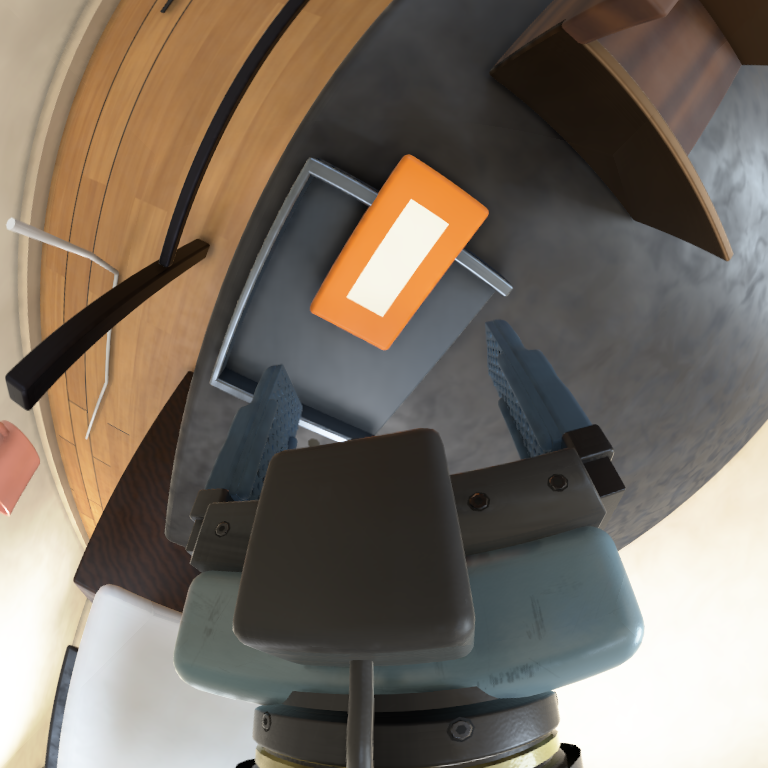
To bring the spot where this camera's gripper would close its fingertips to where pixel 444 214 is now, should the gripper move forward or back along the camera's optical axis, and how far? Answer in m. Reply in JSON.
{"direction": "back", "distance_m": 0.019}

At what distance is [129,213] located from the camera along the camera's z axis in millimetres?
719

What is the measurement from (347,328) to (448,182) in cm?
8.8

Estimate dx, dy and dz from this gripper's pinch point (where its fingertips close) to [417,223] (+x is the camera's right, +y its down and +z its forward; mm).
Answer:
(14, -65, -16)

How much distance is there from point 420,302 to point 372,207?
0.053 m

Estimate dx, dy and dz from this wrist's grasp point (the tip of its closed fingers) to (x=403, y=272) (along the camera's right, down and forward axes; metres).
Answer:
(0.008, -0.045, -0.002)

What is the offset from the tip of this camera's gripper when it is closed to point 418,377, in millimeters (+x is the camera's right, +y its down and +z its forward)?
(20, 4, 54)

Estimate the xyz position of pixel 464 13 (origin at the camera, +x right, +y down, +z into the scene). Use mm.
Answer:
(40, -184, 91)

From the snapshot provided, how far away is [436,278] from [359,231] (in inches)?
1.71

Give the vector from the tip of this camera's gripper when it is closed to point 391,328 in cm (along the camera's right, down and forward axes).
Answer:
(0.2, -2.1, 1.6)

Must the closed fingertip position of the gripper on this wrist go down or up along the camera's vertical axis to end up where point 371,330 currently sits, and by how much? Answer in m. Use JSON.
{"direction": "up", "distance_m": 0.020}

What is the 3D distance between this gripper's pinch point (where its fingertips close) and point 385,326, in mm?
26

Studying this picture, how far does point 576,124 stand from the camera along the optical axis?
0.106m

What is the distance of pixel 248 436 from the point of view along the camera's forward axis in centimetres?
11.6

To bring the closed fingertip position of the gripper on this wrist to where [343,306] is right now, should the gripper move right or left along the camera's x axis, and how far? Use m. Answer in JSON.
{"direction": "left", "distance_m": 0.022}

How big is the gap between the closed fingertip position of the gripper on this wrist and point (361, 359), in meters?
0.048

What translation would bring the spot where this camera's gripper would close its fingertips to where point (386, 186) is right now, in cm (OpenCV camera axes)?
(0.0, -7.9, -2.6)

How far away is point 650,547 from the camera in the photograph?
1.983 metres

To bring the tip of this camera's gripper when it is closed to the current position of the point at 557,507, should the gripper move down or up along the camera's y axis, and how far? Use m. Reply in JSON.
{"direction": "down", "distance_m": 0.033}

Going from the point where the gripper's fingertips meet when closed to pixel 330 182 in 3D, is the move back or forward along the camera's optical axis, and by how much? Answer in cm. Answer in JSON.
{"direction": "back", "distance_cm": 2.7}
